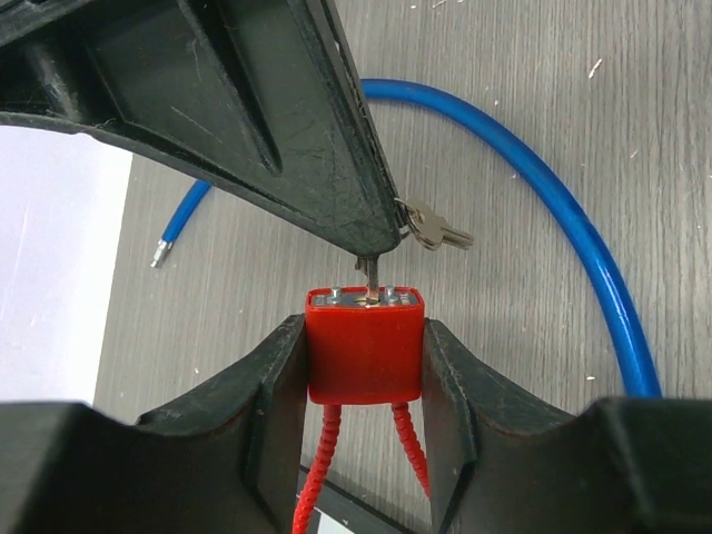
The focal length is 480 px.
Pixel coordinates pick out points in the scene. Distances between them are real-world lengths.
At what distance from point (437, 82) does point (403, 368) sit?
0.209 metres

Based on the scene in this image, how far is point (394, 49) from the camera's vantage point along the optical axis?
0.316 metres

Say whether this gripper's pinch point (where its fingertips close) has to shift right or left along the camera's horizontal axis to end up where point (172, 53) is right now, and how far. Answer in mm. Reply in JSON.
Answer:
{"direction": "left", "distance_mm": 44}

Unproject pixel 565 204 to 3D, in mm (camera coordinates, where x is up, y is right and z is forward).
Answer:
(29, 95, 214)

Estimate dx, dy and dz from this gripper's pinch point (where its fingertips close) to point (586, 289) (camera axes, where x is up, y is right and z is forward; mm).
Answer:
(9, 102, 62)

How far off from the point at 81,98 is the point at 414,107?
21.7 cm

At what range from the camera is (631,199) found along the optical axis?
0.204 m

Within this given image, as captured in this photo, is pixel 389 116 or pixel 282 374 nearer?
pixel 282 374

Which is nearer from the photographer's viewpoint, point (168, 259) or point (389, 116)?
point (389, 116)

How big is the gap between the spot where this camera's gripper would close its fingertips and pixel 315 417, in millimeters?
183

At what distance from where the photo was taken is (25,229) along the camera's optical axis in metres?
0.537

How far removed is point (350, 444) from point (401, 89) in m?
0.218

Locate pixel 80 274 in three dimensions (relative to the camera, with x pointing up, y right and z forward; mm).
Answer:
(-9, -325, 575)

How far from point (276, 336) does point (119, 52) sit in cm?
7.7

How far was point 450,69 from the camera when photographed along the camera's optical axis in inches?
11.12

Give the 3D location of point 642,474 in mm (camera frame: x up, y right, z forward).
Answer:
(-15, 20, 33)

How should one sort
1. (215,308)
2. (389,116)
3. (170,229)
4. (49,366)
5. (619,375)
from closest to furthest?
(619,375) → (389,116) → (215,308) → (170,229) → (49,366)

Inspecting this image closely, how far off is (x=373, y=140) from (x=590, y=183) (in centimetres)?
13.9

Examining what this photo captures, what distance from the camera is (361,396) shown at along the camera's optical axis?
13.7 centimetres

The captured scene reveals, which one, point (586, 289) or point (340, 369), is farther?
point (586, 289)

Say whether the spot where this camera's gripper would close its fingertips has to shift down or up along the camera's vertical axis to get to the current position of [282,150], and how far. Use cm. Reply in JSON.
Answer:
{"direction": "up", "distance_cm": 4.8}

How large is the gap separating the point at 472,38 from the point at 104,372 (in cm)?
50.6

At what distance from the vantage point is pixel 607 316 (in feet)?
0.642

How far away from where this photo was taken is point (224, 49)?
10.7 centimetres

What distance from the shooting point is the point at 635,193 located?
203 millimetres

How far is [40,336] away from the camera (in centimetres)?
54.6

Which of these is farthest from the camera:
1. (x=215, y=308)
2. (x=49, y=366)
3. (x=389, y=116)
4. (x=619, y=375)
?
(x=49, y=366)
